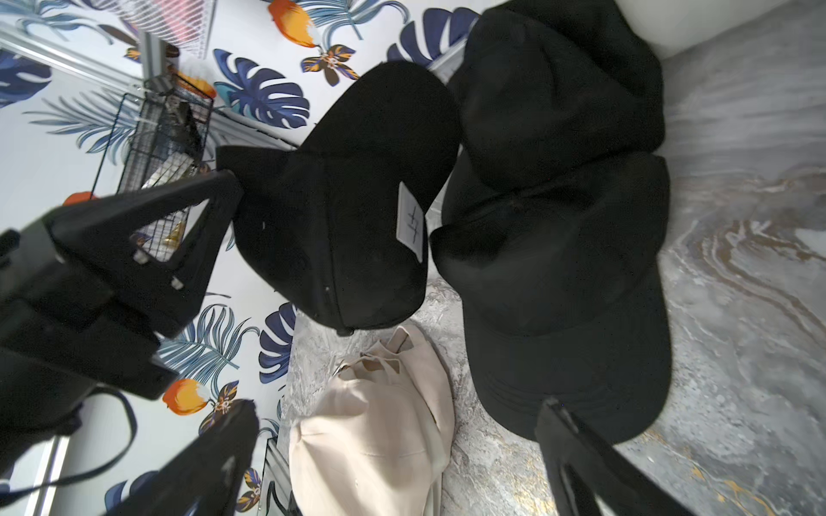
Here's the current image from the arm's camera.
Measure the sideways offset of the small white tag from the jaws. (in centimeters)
Right: 0.7 cm
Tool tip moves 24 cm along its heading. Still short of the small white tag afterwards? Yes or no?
No
